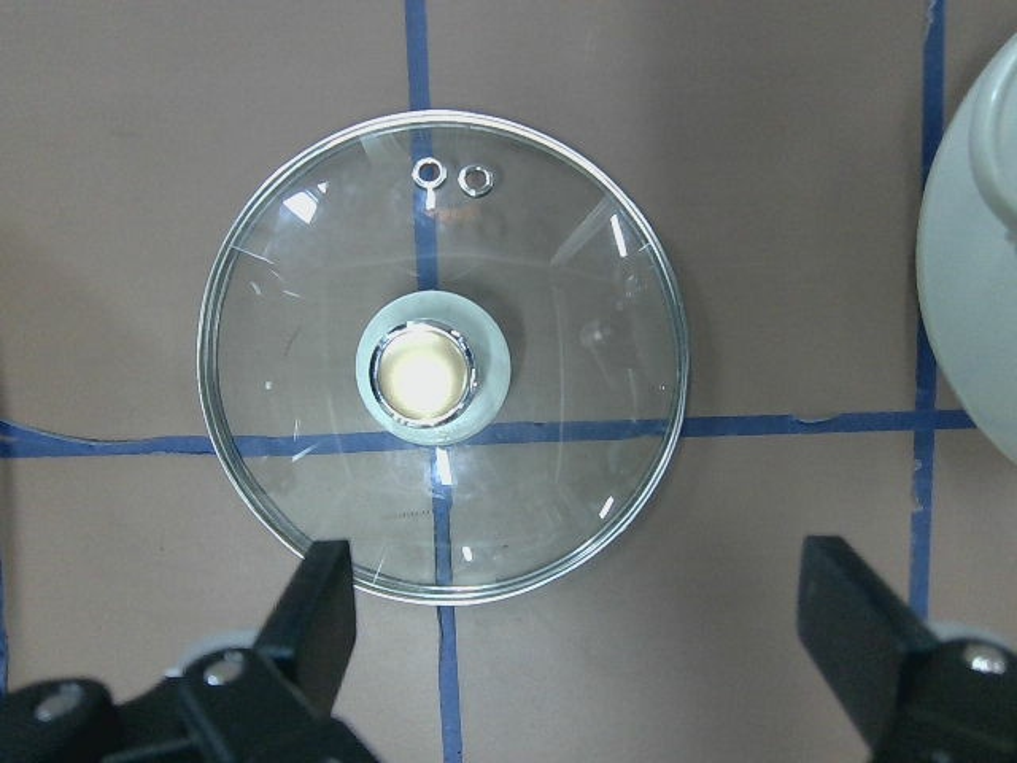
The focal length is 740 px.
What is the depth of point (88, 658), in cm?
38.5
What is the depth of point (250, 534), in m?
0.38
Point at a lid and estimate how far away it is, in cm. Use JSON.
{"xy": [442, 342], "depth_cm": 30.1}
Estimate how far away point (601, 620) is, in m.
0.38
